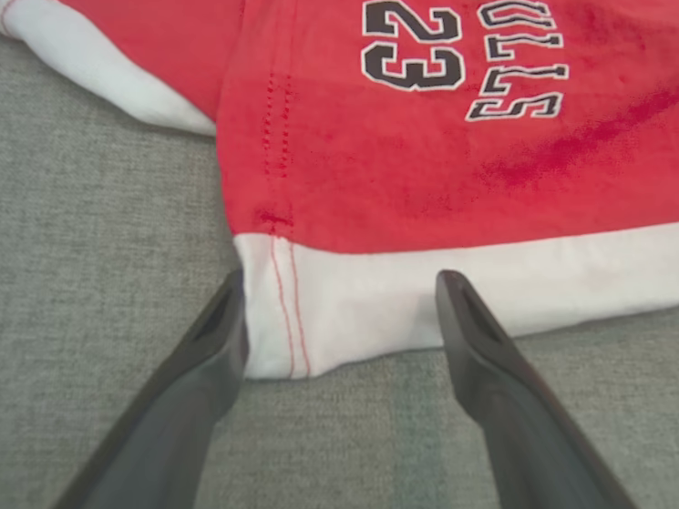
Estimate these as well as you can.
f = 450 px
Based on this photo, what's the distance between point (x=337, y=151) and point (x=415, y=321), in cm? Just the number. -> 4.9
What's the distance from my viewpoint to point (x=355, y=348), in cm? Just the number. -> 10.7
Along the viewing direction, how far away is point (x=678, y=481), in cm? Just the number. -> 11.7
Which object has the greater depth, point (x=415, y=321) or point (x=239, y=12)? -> point (x=239, y=12)
